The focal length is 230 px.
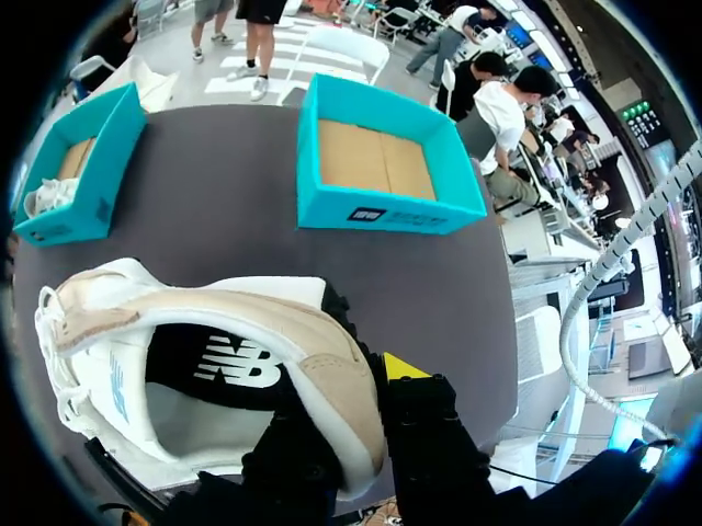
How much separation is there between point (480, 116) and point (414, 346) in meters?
1.289

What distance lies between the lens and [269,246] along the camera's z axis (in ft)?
1.218

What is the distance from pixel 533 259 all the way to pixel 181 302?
249.9 cm

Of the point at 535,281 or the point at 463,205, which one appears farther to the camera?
the point at 535,281

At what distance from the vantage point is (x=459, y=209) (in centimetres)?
40.5

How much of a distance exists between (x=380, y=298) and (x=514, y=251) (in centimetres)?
223.4

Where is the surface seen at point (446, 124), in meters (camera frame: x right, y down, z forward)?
(0.215, -0.391, 0.506)

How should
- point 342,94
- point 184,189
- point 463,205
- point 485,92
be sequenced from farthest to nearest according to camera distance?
point 485,92 > point 463,205 > point 342,94 > point 184,189

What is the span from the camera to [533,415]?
6.262 feet

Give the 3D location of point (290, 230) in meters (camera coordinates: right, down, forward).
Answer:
(-0.137, -0.070, 0.394)

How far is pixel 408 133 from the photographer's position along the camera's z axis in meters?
0.556

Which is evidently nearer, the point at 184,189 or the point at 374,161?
the point at 184,189

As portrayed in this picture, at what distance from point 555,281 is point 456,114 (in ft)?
4.803

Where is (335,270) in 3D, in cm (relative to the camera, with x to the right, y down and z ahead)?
(-5.8, 0.1, 41.7)

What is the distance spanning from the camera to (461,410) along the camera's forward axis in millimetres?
485

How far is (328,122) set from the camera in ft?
1.558

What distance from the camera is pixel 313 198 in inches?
12.04

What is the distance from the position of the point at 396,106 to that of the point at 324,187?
35.3cm

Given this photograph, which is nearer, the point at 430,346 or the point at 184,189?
the point at 184,189

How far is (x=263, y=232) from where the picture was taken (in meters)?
0.371

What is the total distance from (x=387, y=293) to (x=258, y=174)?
13.69 inches

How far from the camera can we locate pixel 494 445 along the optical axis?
1.373m

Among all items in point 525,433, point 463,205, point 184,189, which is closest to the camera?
point 184,189
